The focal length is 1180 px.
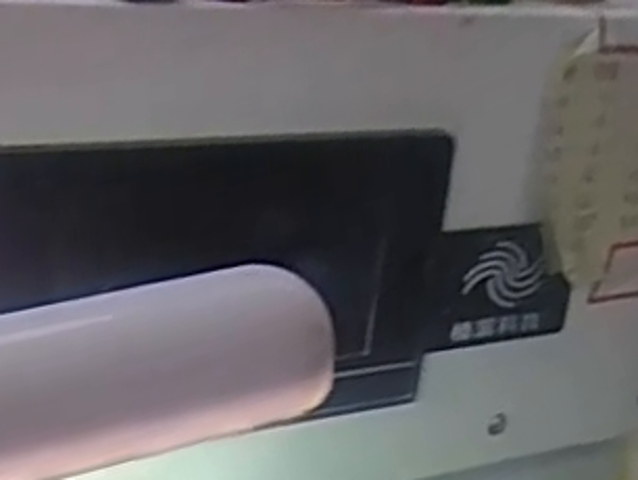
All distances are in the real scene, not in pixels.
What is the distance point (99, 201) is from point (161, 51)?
0.043 meters

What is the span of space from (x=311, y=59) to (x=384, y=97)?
0.084ft

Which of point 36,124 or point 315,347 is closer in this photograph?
point 315,347

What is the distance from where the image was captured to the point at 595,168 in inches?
14.70

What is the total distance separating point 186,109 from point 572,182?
0.433ft

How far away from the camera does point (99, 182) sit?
30.4 centimetres

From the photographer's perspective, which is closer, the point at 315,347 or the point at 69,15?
the point at 315,347

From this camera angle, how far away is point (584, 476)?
0.492 meters

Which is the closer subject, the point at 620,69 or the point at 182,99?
the point at 182,99

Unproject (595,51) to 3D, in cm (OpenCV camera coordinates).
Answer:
(8.2, -5.6, 35.8)

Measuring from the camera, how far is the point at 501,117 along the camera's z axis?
0.350 m

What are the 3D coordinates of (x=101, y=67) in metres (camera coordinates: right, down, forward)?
(-0.052, -0.041, 0.284)

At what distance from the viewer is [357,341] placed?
346mm

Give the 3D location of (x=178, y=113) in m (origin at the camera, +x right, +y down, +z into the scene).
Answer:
(-0.036, -0.032, 0.301)

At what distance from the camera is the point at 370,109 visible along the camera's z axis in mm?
331

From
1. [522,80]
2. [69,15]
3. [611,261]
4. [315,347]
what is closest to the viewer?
[315,347]

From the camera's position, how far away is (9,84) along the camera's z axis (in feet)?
0.897

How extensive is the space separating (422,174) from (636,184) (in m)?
0.084

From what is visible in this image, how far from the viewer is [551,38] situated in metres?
0.350

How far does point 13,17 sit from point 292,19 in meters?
0.074

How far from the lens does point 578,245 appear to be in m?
0.380

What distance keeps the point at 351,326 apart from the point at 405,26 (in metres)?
0.087

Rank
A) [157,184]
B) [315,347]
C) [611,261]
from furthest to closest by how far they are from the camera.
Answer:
[611,261], [157,184], [315,347]
